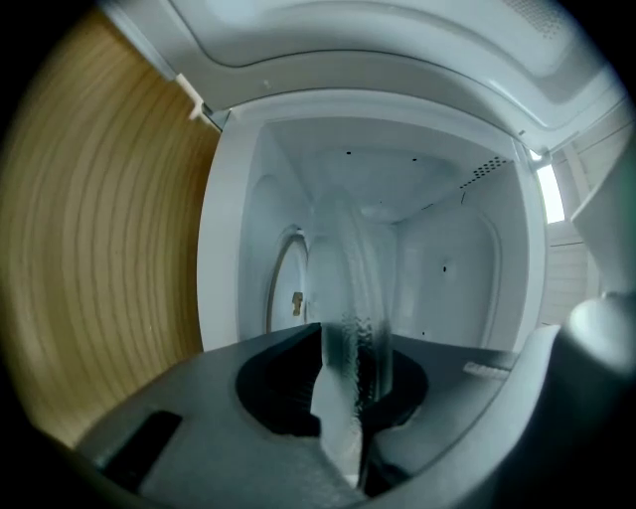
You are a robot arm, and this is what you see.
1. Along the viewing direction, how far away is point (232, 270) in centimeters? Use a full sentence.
Looking through the camera, point (232, 270) is about 7.0 cm away.
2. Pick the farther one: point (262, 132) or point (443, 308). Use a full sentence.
In this photo, of point (262, 132) and point (443, 308), the more distant one is point (443, 308).
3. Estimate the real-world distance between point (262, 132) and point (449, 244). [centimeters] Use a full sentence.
From point (262, 132) to point (449, 244) it is 23.2 cm.
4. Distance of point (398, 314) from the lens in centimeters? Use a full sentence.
The distance between the camera and point (398, 314) comes out to 28.8 cm.
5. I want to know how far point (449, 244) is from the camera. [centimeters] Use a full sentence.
The depth of point (449, 244) is 16.3 cm.
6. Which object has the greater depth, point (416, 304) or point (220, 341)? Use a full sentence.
Out of point (416, 304) and point (220, 341), the one further from the camera is point (416, 304).
